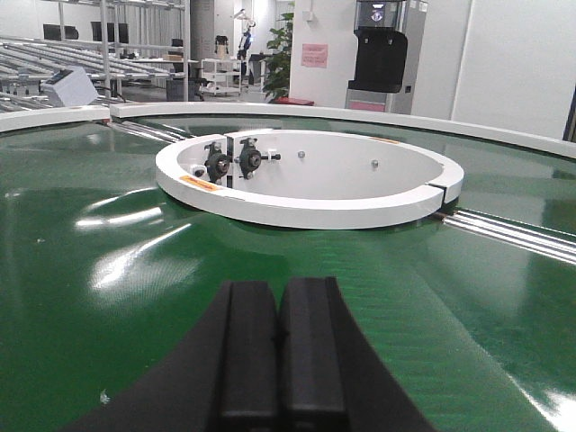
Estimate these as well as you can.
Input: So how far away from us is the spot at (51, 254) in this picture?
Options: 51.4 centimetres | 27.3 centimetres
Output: 51.4 centimetres
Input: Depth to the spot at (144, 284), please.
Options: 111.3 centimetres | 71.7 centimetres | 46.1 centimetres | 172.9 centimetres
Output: 46.1 centimetres
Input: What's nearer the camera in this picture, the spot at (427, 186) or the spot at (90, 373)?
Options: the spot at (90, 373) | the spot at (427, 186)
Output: the spot at (90, 373)
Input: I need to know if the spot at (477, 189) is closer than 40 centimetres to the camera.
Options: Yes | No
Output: No
